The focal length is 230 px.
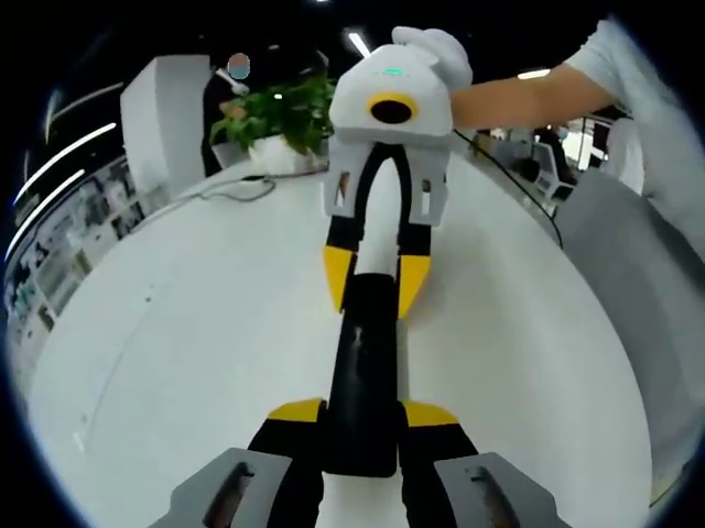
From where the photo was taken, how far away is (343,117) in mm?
115

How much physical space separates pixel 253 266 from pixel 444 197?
0.723 ft

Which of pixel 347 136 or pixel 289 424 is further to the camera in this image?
pixel 347 136

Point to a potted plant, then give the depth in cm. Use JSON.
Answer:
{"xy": [281, 114], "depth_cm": 41.8}

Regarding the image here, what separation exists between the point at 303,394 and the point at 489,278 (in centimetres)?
20.8

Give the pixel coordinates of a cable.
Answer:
(237,189)

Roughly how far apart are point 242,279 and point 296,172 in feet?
1.51

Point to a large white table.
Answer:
(165, 330)

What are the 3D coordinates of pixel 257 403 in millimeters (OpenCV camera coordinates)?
(-76, 84, 136)

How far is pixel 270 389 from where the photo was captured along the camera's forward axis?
5.69 inches

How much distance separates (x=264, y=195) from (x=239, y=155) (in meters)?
0.87

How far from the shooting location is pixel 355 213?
0.516 feet

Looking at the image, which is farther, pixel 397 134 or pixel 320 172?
pixel 320 172

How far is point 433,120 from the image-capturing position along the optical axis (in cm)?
10.9

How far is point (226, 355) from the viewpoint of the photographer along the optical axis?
0.540ft

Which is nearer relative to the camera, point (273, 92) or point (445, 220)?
point (445, 220)

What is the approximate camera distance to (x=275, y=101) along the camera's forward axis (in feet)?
1.35

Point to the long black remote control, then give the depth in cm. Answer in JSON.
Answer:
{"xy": [364, 384], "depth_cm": 11.2}

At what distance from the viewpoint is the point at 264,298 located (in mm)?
215

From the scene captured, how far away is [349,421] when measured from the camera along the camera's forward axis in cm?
9.7

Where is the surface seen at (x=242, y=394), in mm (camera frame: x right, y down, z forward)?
(-89, 81, 140)
